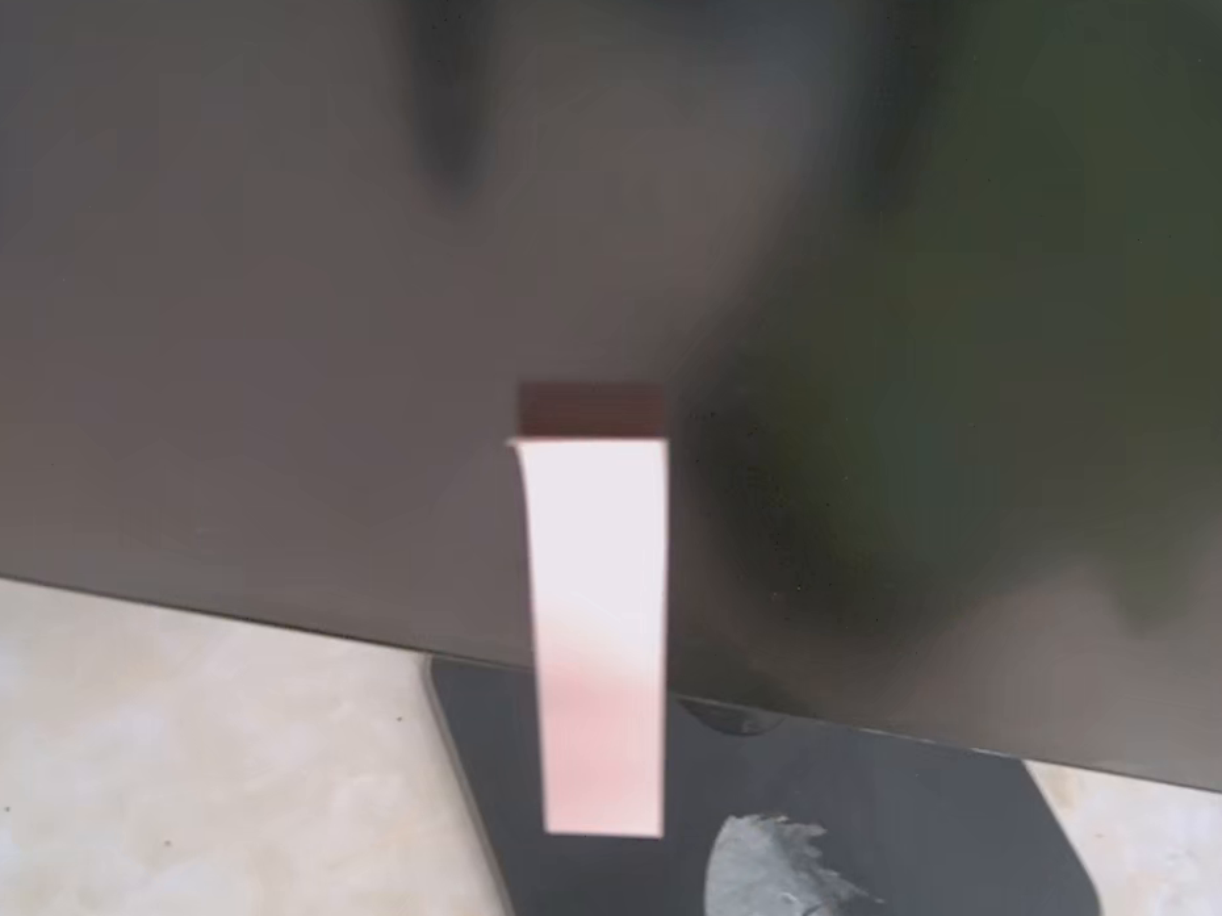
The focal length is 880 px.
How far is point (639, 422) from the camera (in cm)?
10.6
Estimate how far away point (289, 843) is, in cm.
28.0
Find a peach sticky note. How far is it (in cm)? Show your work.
Position in the image: (593, 539)
Opposite edges: (531, 611), (664, 611)
Span in pixels = 664 − 531 = 133 px
Real span ≈ 1.8 cm
Depth = focal length × real span / span in pixels = 880 × 1.8 / 133 = 11.9 cm
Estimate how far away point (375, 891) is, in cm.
28.3
